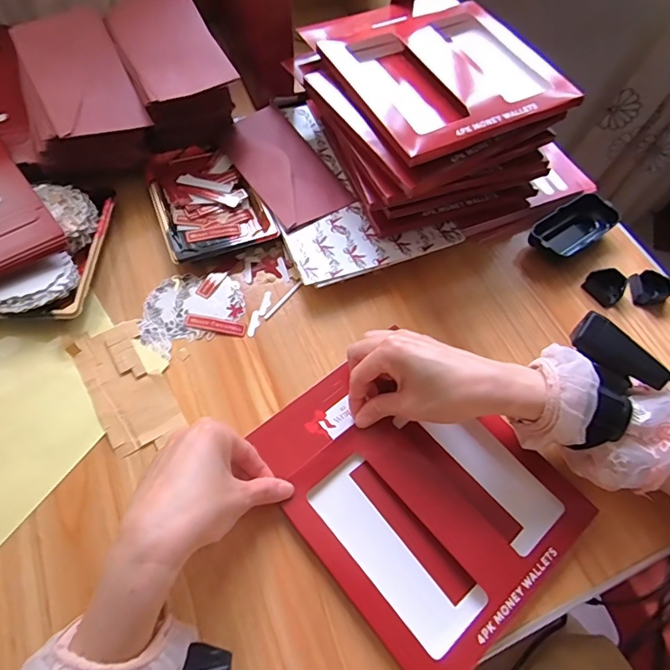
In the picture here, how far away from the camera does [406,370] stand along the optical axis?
1.162 ft

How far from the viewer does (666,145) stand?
4.111 ft

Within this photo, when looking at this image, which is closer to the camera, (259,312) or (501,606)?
(501,606)

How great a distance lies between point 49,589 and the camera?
1.105 ft

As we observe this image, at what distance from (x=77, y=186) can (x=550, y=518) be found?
56.6 centimetres

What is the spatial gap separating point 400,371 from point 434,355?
0.029m

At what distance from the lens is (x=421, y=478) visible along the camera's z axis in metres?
0.380

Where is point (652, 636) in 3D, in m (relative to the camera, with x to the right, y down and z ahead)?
(0.417, 0.395, 0.604)

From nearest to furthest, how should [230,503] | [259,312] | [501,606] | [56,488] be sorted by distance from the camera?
[230,503]
[501,606]
[56,488]
[259,312]

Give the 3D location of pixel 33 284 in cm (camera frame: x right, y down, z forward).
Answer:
(-27.8, -4.7, 42.4)

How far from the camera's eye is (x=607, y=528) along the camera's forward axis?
376 mm

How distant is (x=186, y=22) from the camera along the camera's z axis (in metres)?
0.516

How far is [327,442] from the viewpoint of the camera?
0.401 meters

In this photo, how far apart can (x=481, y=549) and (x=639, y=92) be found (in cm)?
134.9

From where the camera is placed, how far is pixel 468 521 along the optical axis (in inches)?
14.29

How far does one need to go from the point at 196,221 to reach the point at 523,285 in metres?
0.366

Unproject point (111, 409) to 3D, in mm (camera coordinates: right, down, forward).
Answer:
(-195, 65, 401)

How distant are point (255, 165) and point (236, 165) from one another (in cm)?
2.3

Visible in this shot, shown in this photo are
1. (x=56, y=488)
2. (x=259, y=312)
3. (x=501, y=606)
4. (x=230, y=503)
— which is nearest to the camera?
(x=230, y=503)

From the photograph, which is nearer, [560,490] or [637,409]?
[637,409]

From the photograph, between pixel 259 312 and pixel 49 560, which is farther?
pixel 259 312

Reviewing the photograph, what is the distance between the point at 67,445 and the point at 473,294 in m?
0.411

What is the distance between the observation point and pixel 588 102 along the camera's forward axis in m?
1.257
